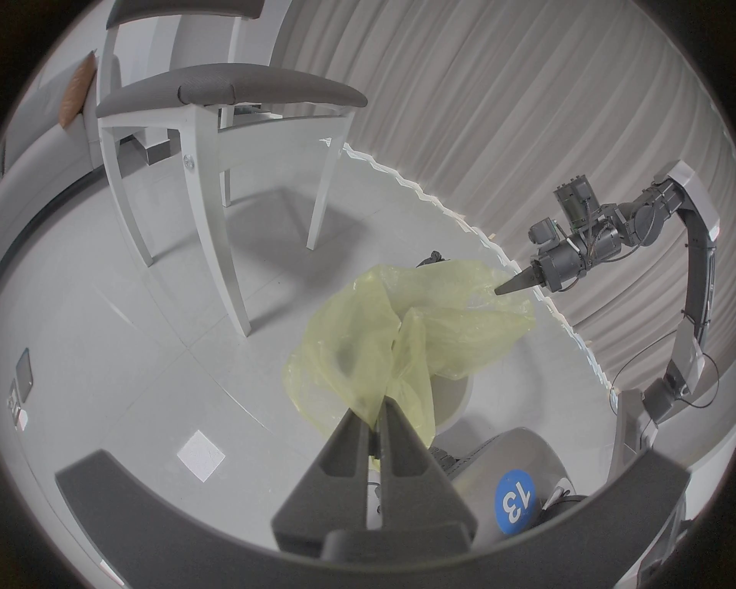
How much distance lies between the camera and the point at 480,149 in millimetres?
938

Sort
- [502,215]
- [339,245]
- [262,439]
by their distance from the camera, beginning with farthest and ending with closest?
[502,215] > [339,245] > [262,439]

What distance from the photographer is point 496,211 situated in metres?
1.11

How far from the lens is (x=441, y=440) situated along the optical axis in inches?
16.58

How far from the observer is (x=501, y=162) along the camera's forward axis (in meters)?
0.92

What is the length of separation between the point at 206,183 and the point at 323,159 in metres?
1.21

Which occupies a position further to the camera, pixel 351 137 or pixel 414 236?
pixel 351 137

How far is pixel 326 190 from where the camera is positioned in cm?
45.0

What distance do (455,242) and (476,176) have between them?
0.49 m

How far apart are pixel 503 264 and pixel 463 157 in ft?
2.52

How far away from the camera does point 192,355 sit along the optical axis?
0.32m

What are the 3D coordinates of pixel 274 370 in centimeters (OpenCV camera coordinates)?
(-20.2, 15.9, 38.3)

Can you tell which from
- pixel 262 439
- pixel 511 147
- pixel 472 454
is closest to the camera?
pixel 472 454

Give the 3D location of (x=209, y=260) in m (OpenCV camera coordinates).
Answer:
(-0.211, -0.046, 0.218)

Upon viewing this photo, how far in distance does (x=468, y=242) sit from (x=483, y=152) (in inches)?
22.58

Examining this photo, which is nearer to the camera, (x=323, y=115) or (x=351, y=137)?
(x=323, y=115)

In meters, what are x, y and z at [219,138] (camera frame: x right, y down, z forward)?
(-0.132, -0.139, 0.119)

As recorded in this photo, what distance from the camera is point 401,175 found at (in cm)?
129.4

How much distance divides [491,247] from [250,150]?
149.3cm

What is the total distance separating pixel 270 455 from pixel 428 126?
65.06 inches

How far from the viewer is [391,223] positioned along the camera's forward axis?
88.7 cm

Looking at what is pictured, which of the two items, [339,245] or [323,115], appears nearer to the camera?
[323,115]

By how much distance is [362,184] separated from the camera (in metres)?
1.03
